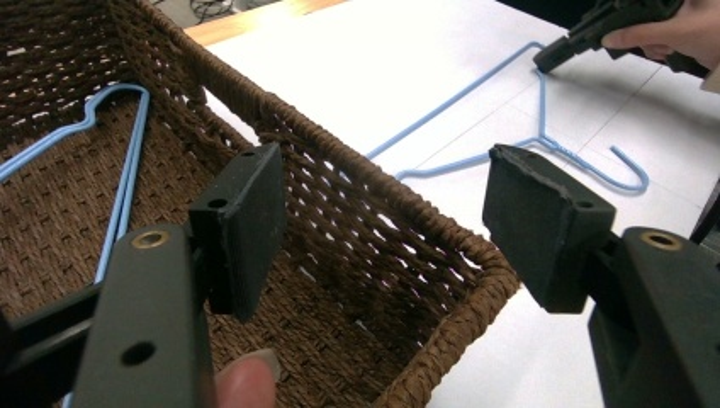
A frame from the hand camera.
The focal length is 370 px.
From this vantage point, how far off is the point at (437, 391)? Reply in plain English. The distance between the lens and the point at (437, 391) is 20.9 cm.
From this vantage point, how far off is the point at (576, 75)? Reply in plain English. The distance between the lens and the point at (576, 75) is 45.8 cm.
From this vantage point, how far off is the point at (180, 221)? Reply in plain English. The distance between the lens and the point at (180, 221) is 26.7 cm.
